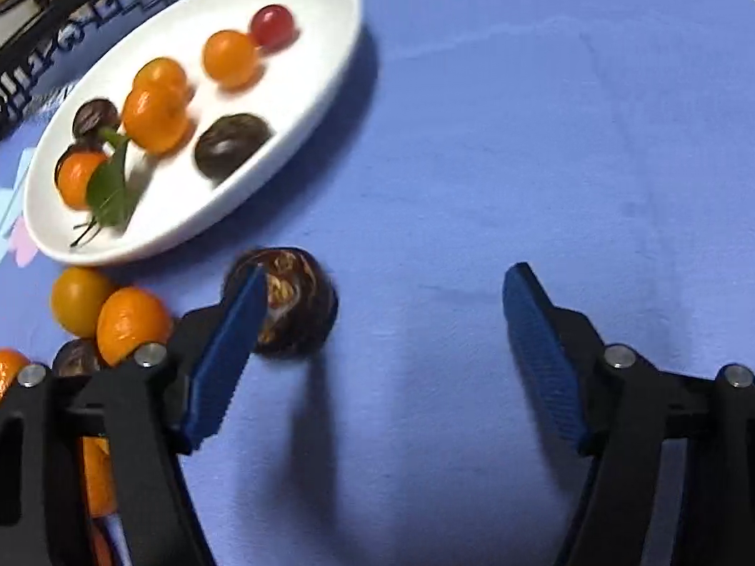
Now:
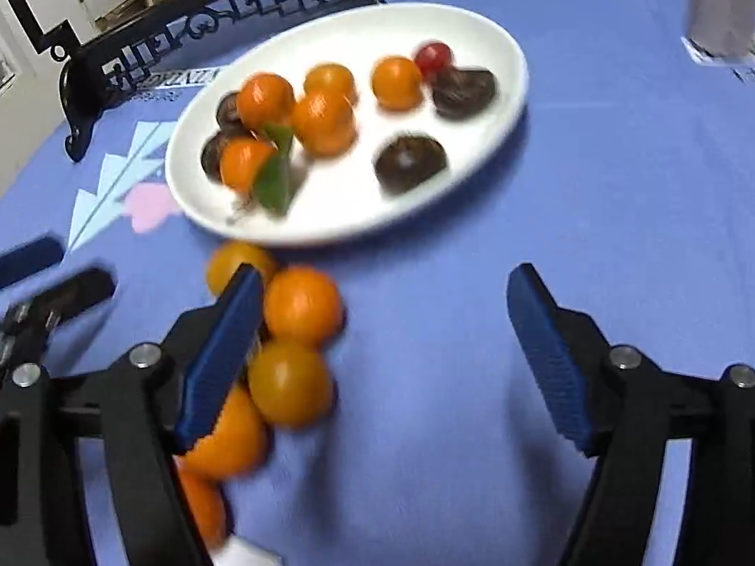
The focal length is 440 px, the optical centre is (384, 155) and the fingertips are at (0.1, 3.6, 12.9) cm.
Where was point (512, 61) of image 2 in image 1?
[348, 7]
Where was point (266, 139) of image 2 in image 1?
[107, 149]
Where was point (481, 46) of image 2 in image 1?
out of view
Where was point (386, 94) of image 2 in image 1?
[217, 75]
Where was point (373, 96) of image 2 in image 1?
[209, 79]
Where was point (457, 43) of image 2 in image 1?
[295, 2]
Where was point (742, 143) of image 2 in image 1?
[650, 58]
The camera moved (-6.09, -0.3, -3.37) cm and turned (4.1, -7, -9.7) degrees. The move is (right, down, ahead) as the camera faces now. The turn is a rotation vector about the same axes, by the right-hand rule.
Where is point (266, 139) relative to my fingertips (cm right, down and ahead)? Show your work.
Match in image 1: (107, 149)
Lens distortion: too large to triangulate
Estimated depth ≈ 26.4 cm
Right of the camera = (x - centre x) * depth / focal length = (266 - 384) * 26.4 / 440 = -7.1 cm
Down from the camera = (y - centre y) * depth / focal length = (139 - 155) * 26.4 / 440 = -1.0 cm
Offset = (right, down, depth) - fingertips = (-7.1, -1.0, 26.4) - (0.1, 3.6, 12.9) = (-7.2, -4.6, 13.5) cm
Between the fingers? no
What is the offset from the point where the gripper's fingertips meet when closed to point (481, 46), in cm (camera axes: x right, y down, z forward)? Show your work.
Match in image 1: out of view, so can't triangulate
Estimated depth ≈ 30.8 cm
Right of the camera ≈ 7.1 cm
Down from the camera ≈ -7.9 cm
Offset = (right, down, depth) - fingertips = (7.1, -7.9, 30.8) - (0.1, 3.6, 12.9) = (7.0, -11.5, 17.9) cm
Between the fingers? no
